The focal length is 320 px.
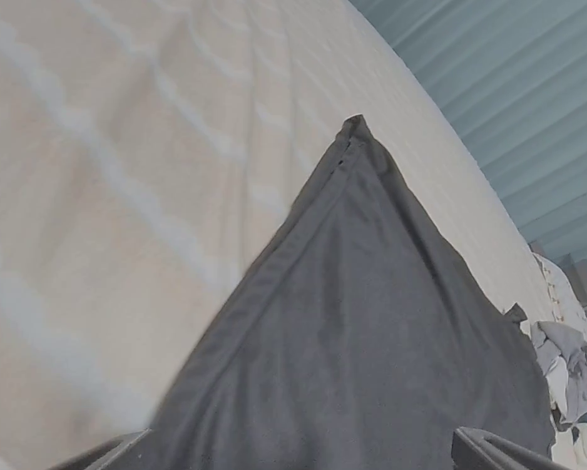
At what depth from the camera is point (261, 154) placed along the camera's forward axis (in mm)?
232

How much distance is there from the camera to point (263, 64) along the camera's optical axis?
1.007ft

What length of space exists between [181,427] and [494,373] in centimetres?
39.2

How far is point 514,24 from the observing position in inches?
44.75

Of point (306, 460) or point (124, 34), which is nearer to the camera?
point (306, 460)

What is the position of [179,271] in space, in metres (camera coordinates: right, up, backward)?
(-0.055, -0.017, -0.150)

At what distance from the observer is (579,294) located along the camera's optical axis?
1.389 meters

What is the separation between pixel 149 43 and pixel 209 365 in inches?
8.64

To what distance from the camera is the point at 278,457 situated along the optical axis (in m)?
0.134

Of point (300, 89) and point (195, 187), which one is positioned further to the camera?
point (300, 89)

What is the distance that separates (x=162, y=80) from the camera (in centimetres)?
20.3

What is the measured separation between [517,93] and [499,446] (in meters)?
1.729

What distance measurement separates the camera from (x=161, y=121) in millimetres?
187

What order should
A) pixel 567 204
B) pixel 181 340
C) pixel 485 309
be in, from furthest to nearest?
1. pixel 567 204
2. pixel 485 309
3. pixel 181 340

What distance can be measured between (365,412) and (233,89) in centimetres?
25.3

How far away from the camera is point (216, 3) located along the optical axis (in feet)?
1.037

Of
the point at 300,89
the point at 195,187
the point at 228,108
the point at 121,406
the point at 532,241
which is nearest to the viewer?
the point at 121,406

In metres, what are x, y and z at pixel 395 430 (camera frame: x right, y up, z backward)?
(0.070, -0.132, -0.191)

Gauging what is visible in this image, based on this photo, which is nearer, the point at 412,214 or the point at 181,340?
the point at 181,340

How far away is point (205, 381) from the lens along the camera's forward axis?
0.425 ft

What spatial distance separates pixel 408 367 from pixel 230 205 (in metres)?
0.180

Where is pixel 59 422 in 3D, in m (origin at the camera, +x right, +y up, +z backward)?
(-0.085, -0.065, -0.090)

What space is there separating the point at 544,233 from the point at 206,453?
6.783 ft
